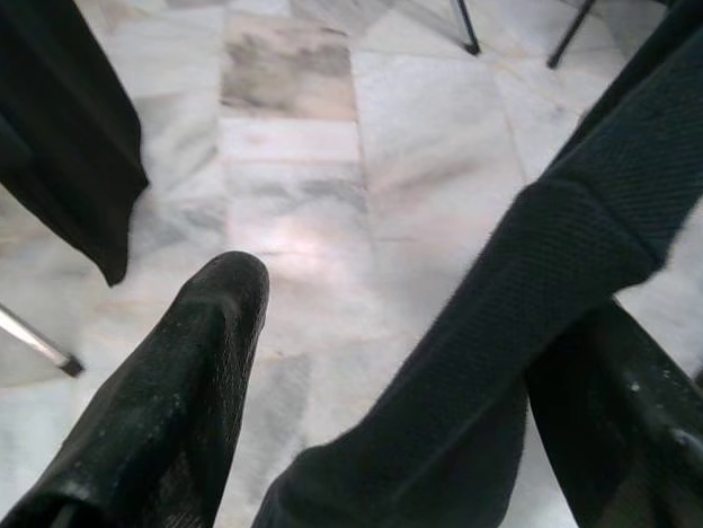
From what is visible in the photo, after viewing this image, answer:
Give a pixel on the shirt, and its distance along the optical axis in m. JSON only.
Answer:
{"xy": [532, 317], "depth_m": 0.067}

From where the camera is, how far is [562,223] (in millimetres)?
65

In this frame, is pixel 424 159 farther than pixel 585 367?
Yes

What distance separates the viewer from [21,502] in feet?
0.175

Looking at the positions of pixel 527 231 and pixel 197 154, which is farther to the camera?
pixel 197 154

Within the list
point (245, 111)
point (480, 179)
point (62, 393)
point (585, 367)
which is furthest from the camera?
point (245, 111)

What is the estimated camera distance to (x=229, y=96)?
1.080 meters

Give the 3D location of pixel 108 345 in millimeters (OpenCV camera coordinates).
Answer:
(-442, 149, 836)

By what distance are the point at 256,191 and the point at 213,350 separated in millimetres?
927

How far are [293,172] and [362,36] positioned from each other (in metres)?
0.438

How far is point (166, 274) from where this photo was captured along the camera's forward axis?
0.890 meters

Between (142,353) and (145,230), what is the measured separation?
958 mm

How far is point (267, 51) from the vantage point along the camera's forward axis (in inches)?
44.86

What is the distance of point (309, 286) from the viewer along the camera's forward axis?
0.866 meters

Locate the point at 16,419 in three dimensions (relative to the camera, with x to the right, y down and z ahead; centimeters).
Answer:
(-58.1, 26.9, 79.8)

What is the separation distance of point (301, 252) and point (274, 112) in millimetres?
366

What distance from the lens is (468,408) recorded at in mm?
71

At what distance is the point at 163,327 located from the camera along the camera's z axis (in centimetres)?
7.0
